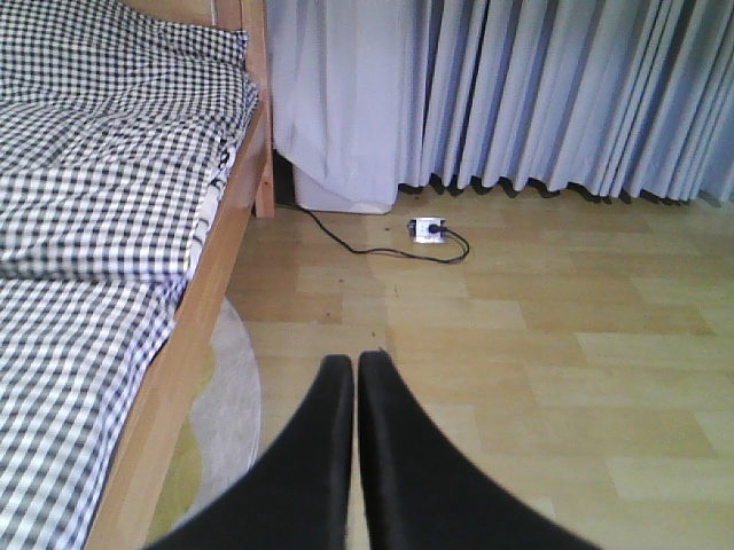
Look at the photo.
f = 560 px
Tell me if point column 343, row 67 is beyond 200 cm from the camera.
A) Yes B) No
B) No
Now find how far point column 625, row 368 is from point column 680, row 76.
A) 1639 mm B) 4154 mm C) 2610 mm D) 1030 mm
D) 1030 mm
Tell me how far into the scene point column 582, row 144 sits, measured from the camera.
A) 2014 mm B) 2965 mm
A) 2014 mm
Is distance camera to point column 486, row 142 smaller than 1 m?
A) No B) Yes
A) No
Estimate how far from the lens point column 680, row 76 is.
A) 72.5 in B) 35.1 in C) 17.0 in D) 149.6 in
A) 72.5 in
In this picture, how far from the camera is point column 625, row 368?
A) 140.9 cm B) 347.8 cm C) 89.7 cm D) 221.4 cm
A) 140.9 cm
